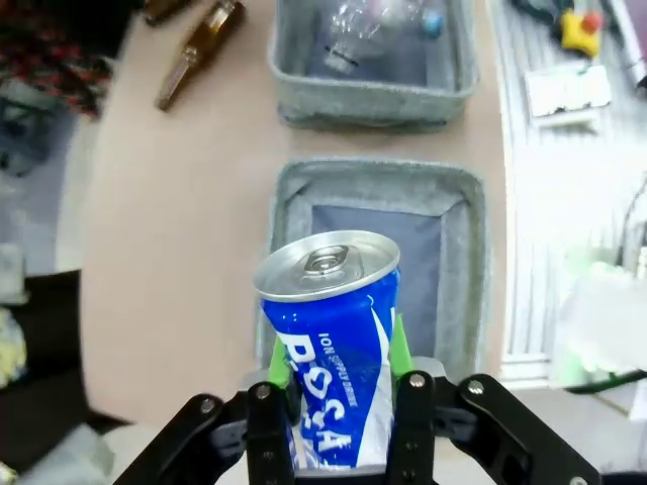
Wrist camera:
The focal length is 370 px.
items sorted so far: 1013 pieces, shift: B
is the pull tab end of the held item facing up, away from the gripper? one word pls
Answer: Yes
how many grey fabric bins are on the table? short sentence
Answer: There are two grey fabric bins on the table.
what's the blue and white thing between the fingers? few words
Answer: A drink can
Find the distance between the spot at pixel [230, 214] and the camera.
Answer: 456 millimetres.
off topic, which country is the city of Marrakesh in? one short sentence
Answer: Marrakesh is in Morocco.
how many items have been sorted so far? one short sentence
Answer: 1013 pieces have been sorted so far.
